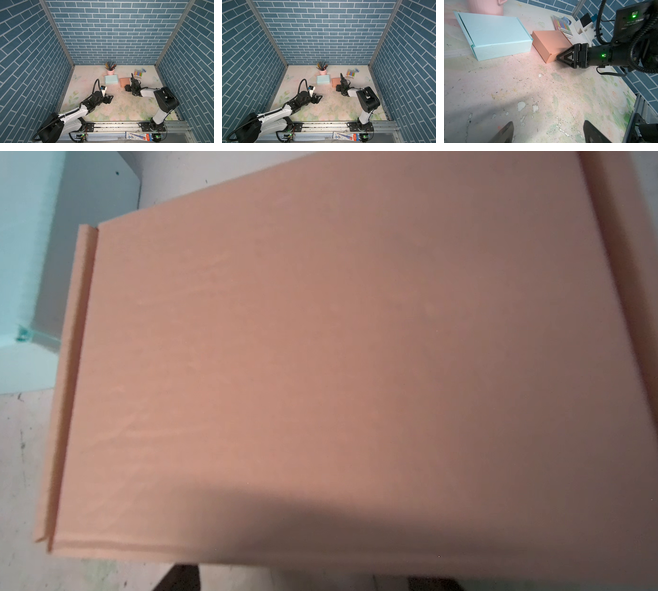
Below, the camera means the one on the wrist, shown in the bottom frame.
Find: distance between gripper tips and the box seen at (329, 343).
Around 6.2 centimetres
